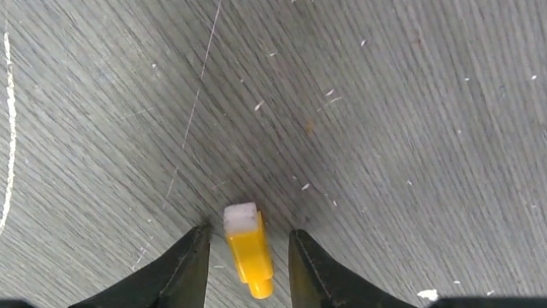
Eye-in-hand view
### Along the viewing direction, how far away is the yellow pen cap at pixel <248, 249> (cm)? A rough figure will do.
Somewhere near 14 cm.

